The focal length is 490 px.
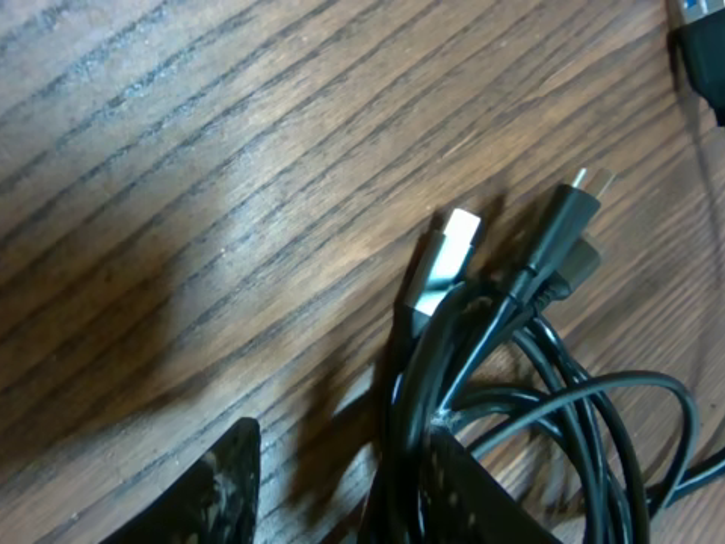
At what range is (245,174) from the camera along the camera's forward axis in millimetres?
105

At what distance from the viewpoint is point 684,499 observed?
209 millimetres

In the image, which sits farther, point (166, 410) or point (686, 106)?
point (686, 106)

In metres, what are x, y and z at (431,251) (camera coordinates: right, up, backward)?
(0.017, 0.005, -0.127)

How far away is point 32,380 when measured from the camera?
92 millimetres

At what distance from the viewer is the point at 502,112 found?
0.136 m

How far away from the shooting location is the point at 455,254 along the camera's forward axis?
0.418ft

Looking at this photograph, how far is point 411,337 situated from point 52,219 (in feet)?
0.275

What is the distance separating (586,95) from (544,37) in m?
0.024

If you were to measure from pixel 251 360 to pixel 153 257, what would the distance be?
3.2 cm

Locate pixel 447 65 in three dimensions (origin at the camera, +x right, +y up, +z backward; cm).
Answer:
(2.2, 5.3, -12.5)

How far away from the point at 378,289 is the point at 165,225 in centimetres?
5.3

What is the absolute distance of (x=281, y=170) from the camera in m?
0.109

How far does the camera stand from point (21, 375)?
0.091 meters

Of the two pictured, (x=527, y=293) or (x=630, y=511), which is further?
(x=630, y=511)

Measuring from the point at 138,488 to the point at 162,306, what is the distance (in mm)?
40

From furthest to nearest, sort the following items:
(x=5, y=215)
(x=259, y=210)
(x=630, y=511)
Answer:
(x=630, y=511) → (x=259, y=210) → (x=5, y=215)

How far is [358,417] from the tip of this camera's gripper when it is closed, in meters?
0.033

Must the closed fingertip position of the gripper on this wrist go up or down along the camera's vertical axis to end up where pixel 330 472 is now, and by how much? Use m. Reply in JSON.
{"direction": "down", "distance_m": 0.018}

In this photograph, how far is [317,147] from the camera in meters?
0.112

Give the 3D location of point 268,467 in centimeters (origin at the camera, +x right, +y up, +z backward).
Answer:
(-2.3, -4.7, -11.7)

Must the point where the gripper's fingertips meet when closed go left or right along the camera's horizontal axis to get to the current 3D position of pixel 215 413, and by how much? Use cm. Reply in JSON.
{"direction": "left", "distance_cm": 2.9}

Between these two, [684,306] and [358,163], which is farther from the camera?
[684,306]

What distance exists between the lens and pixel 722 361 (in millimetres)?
207

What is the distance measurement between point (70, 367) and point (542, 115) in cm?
13.6

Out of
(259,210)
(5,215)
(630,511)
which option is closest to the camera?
(5,215)

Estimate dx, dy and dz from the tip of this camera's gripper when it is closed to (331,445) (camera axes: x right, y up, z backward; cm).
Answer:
(-0.4, -1.0, -3.0)
